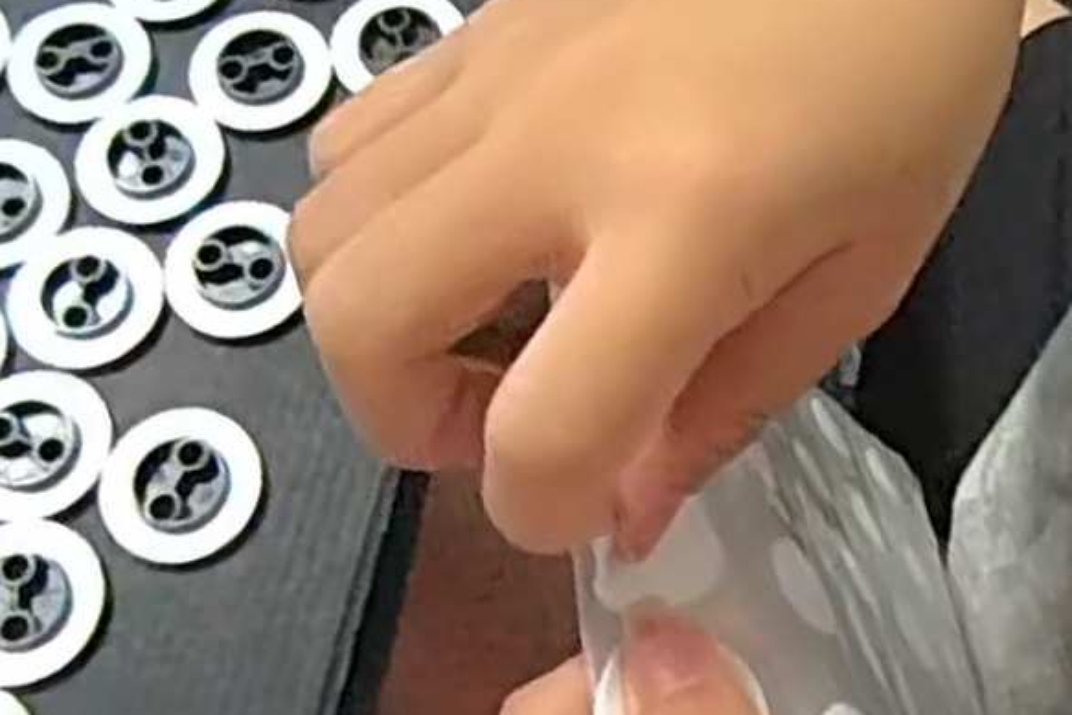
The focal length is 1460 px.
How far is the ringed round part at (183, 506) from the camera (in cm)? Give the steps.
Edges: (97, 486), (265, 486)
Real span ≈ 3.0 cm
Span in the image = 265 − 97 = 168 px
Distance from the camera = focal length × real span / span in the image = 1460 × 3.0 / 168 = 26.1 cm
